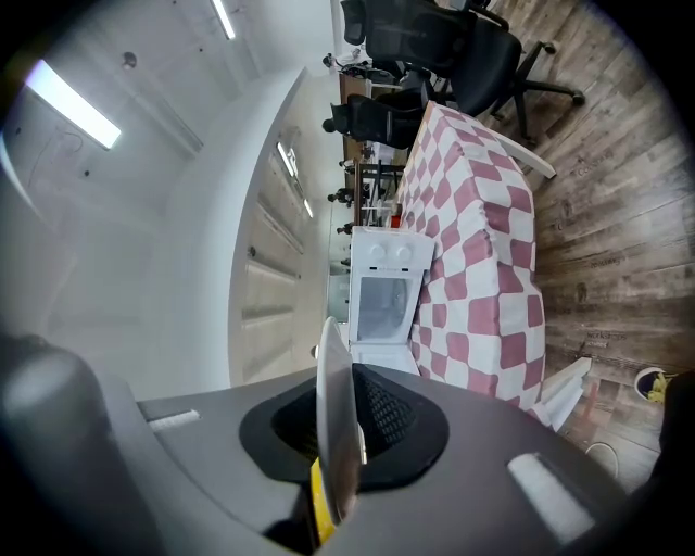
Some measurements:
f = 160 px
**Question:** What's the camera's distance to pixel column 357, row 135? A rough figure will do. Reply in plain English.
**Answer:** The distance between the lens and pixel column 357, row 135 is 1.2 m.

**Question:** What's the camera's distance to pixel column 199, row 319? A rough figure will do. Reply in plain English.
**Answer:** The distance between the lens and pixel column 199, row 319 is 1.3 m.

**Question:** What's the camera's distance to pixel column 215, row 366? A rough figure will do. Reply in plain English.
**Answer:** The distance between the lens and pixel column 215, row 366 is 1.3 m.

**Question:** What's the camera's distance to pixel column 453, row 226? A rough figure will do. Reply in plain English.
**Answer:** The distance between the lens and pixel column 453, row 226 is 0.4 m.

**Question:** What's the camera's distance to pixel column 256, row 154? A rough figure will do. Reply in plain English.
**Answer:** The distance between the lens and pixel column 256, row 154 is 1.5 m.

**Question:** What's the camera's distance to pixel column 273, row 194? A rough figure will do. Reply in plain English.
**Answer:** The distance between the lens and pixel column 273, row 194 is 4.1 m.

